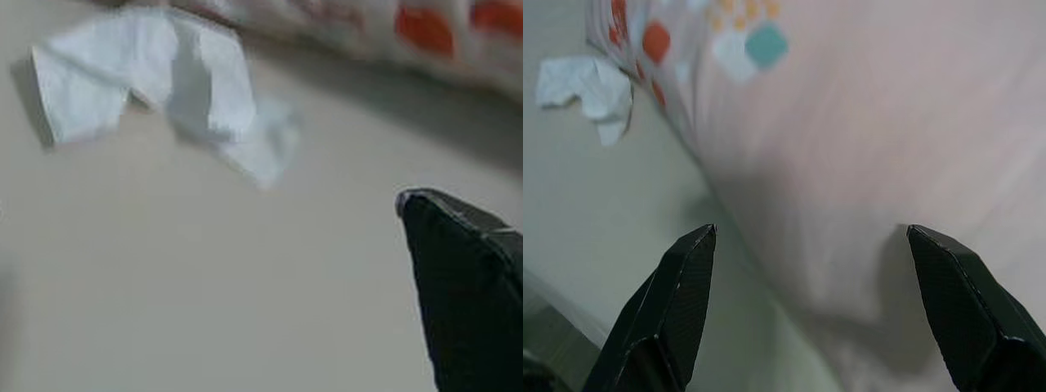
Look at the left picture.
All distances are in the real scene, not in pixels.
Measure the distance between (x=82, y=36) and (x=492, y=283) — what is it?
29.1 cm

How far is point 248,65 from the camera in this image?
1.180ft

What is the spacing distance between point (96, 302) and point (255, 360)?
0.075 metres

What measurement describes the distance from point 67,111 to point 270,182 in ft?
0.345

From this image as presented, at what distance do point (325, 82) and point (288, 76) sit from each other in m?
0.019

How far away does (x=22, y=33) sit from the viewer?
366mm

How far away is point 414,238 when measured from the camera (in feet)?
0.373

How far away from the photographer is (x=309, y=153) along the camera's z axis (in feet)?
1.139

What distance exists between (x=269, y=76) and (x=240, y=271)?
10.4 cm

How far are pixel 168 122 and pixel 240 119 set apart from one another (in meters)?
0.037

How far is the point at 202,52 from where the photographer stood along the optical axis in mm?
344

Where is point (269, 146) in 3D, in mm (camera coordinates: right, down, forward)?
(3, -24, 345)

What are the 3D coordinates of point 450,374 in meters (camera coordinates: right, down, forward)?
(0.025, 0.023, 0.099)

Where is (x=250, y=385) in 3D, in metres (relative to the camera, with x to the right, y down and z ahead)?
(-0.006, 0.080, 0.305)

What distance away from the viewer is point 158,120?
13.61 inches

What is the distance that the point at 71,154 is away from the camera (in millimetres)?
337

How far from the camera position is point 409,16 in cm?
30.2

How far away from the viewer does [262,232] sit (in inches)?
12.99
